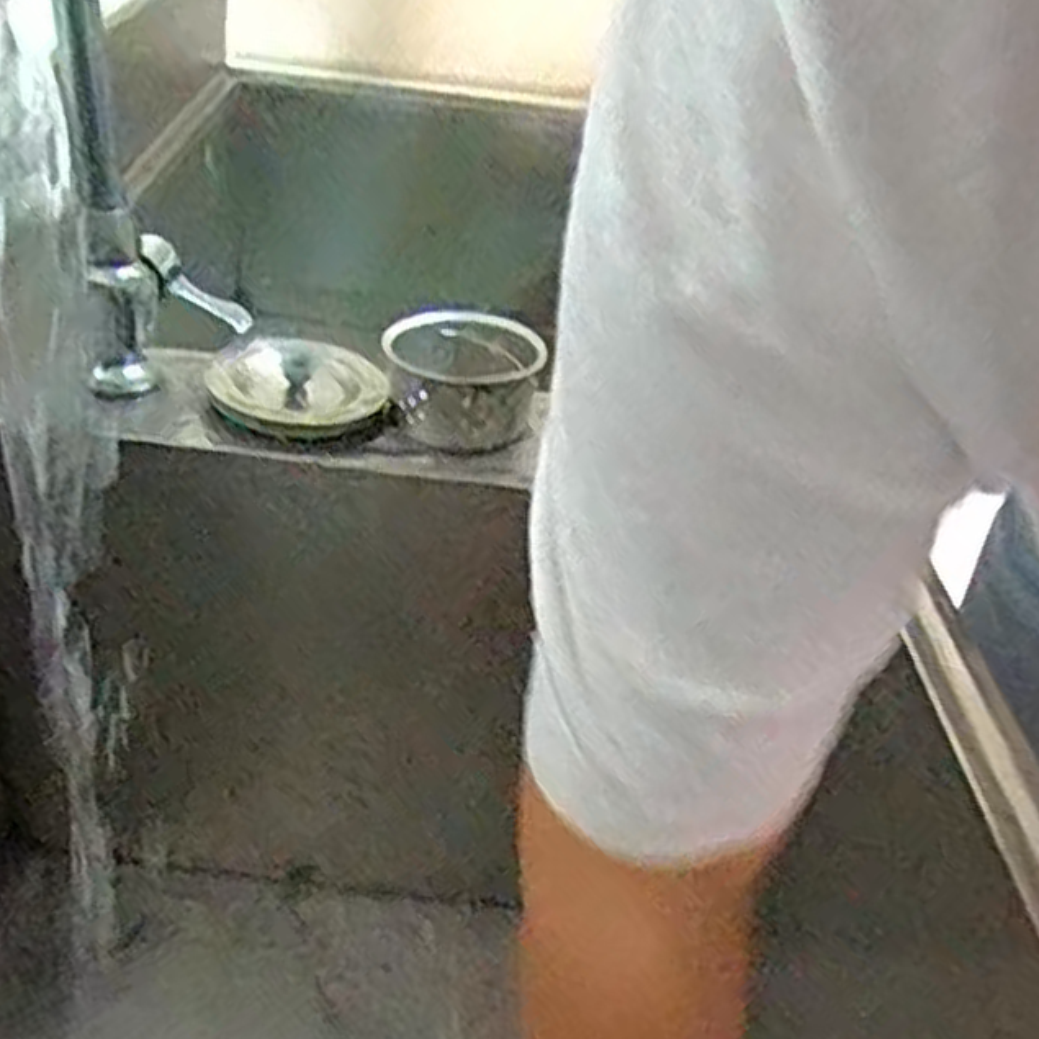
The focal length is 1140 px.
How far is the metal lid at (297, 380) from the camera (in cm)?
53.7
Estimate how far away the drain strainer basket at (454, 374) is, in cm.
53.0
